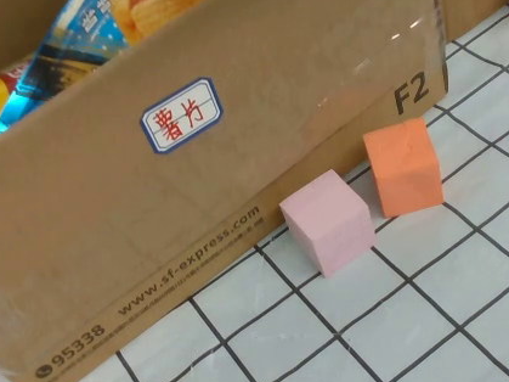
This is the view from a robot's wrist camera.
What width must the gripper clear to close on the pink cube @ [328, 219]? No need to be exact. 43 millimeters
